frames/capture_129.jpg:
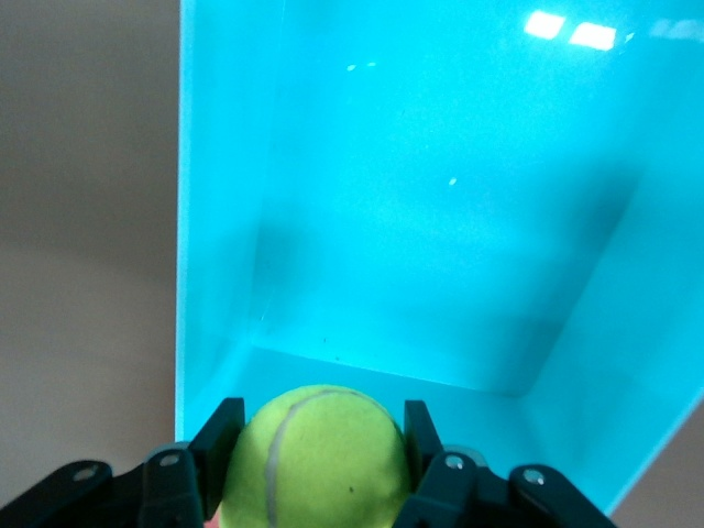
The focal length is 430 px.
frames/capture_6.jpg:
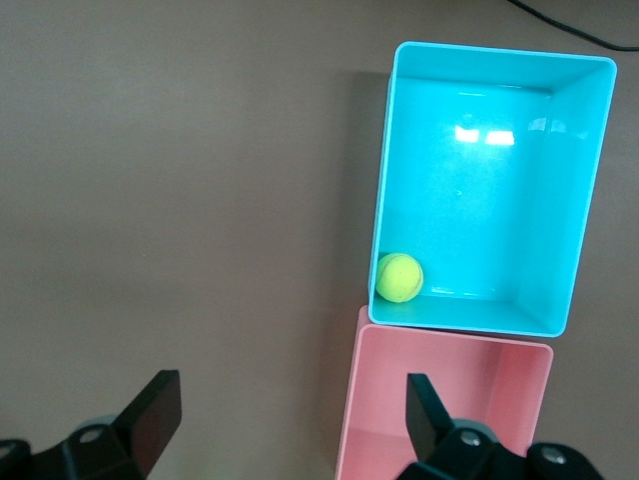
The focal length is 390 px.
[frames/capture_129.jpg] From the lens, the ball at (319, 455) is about 5.0 inches away.
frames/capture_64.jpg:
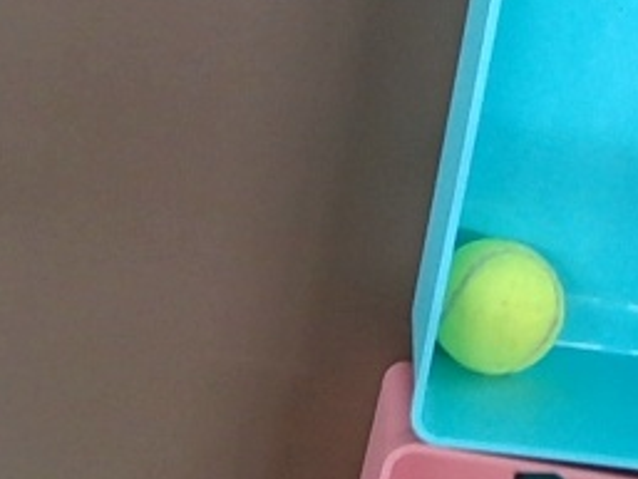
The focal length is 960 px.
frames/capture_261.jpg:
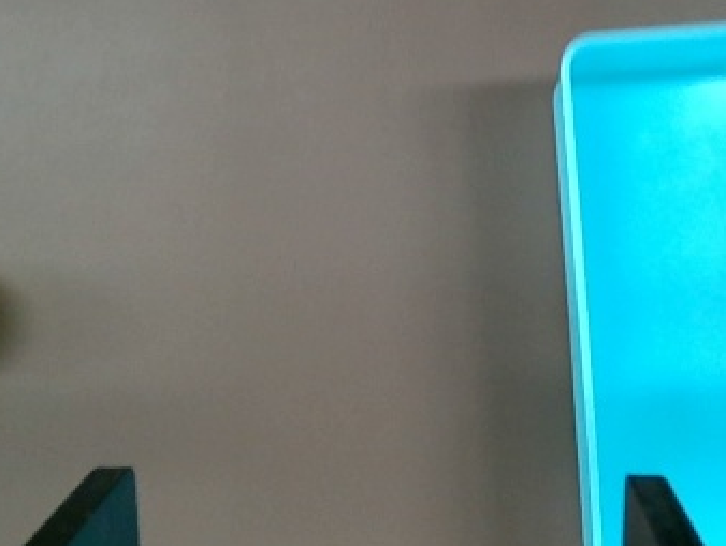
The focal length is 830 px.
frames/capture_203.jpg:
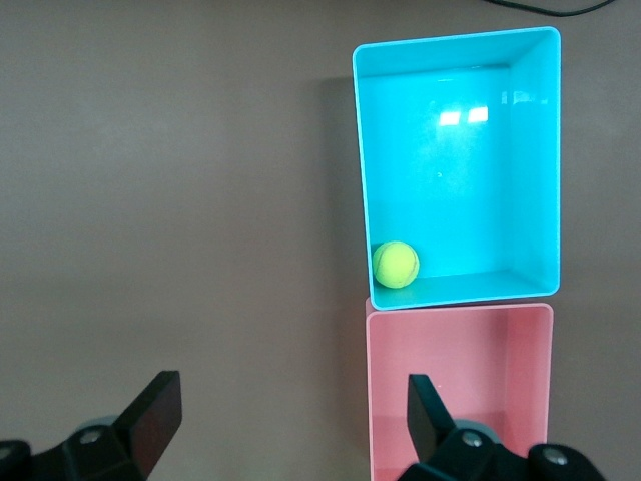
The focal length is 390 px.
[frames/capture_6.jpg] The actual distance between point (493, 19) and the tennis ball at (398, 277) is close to 14.1 inches.
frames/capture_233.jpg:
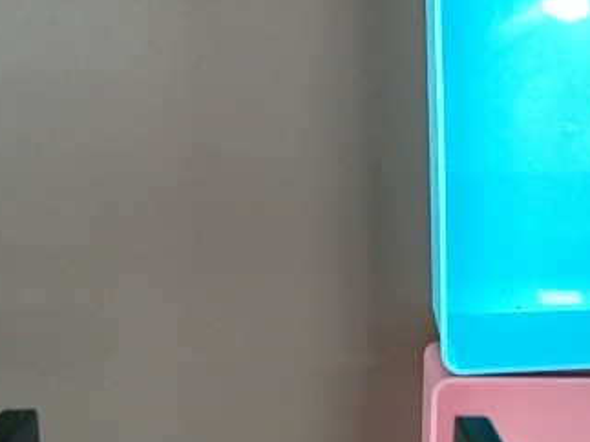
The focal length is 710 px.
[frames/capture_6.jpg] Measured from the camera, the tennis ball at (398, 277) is 19.8 inches away.
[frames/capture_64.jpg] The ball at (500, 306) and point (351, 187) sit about 3.8 inches from each other.
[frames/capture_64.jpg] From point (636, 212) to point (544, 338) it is 3.5 inches.
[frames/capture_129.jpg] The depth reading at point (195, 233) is 6.9 inches.
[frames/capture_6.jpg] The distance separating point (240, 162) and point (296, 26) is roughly 7.5 inches.
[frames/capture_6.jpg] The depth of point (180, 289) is 22.2 inches.
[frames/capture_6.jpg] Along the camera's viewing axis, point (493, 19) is 19.6 inches out.
